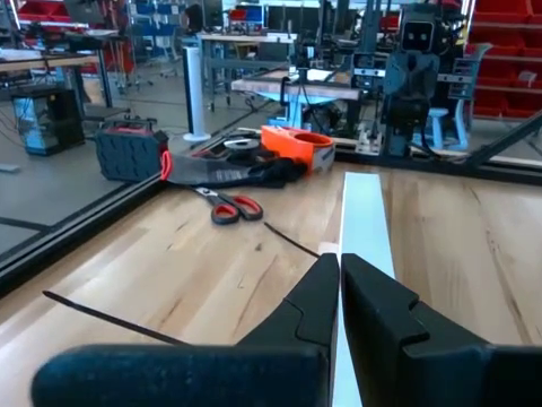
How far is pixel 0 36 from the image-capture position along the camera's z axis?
11.157 ft

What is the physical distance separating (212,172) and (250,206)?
13.1cm

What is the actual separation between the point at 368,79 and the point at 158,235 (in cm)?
39.3

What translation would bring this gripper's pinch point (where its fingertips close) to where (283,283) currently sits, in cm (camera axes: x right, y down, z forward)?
(-0.5, 6.5, 28.3)

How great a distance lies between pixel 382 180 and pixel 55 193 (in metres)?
2.586

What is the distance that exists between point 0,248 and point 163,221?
196.3 centimetres

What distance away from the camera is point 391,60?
0.518 m

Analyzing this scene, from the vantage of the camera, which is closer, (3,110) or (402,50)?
(402,50)

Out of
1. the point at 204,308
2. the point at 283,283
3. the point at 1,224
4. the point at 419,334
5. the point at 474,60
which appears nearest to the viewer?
the point at 419,334

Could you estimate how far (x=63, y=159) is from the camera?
325.7 cm

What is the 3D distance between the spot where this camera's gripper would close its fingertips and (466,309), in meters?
0.311

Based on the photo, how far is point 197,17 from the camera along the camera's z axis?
3.837 meters

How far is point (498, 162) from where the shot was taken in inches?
27.42

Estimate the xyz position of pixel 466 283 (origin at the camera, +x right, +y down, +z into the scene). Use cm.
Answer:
(21.7, 8.9, 38.6)

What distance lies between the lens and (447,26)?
0.519 metres

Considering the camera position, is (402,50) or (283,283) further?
(402,50)

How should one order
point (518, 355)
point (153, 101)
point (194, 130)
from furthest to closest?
point (153, 101)
point (194, 130)
point (518, 355)

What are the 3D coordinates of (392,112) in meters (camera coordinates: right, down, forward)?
(0.234, -0.175, 0.687)

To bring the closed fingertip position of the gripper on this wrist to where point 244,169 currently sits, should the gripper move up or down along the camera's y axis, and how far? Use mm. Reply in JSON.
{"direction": "up", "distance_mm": 80}

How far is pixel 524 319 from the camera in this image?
0.334m

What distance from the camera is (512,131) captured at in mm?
661

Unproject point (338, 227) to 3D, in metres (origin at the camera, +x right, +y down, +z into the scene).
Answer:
(0.094, 0.034, 0.501)

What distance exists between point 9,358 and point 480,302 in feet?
1.401

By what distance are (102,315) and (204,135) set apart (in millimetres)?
3272

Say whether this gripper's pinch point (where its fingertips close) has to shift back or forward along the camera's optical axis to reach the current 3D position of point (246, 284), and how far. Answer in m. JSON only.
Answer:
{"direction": "forward", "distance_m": 0.282}

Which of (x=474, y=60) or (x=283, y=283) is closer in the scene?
(x=283, y=283)

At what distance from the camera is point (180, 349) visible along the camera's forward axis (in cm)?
3.5
